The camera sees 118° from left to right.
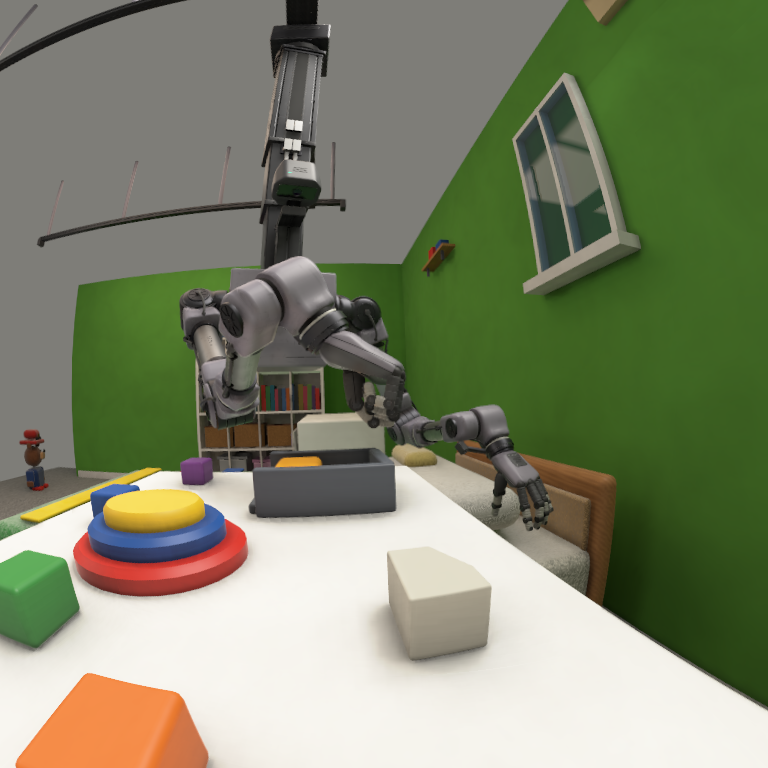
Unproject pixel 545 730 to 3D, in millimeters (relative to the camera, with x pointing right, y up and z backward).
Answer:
(53, -115, -76)

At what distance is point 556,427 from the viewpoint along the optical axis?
1.558 meters

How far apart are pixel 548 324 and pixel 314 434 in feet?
4.496

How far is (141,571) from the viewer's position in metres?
0.167

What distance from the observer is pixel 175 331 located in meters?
4.158

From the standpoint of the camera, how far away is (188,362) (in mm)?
4173

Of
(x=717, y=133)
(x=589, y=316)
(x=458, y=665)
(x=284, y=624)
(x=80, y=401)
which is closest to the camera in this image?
(x=458, y=665)

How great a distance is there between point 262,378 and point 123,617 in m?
4.224

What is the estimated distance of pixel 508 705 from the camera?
9.3 centimetres

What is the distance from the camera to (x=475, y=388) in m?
2.496

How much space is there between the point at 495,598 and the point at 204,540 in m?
0.183

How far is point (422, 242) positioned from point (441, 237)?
2.084 ft

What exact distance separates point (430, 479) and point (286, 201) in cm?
97.4

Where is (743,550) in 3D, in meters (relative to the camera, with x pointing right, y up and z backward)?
(0.949, -0.440, -0.579)

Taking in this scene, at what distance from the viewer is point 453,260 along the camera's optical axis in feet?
9.151

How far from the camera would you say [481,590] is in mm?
133

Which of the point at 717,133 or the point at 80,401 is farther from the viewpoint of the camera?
the point at 80,401

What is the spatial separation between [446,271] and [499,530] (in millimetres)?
2318

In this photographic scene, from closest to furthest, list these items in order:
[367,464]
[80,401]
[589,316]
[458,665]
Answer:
[458,665] → [367,464] → [589,316] → [80,401]

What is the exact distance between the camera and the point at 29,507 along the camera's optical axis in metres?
2.268

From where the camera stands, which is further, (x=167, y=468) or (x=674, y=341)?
(x=167, y=468)

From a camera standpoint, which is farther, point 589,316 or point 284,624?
point 589,316

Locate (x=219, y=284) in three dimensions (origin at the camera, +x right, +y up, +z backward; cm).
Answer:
(-208.0, 125.8, -427.4)
